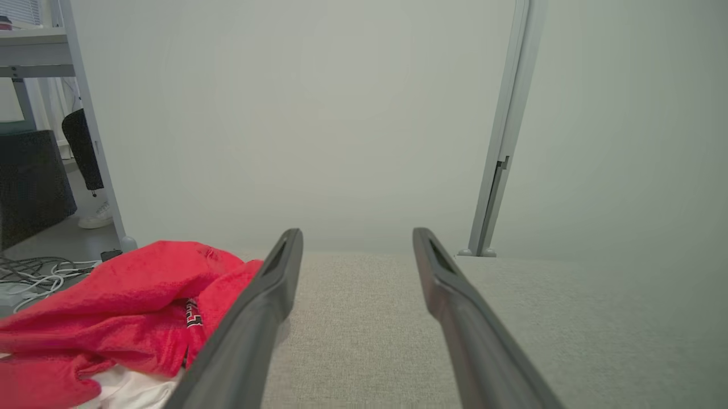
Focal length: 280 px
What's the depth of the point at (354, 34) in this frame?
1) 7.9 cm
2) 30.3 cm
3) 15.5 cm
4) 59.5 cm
4
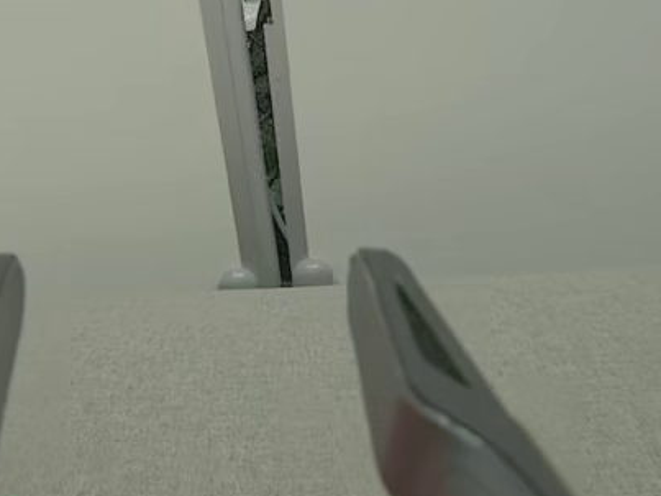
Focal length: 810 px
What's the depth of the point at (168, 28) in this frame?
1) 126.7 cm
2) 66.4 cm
2
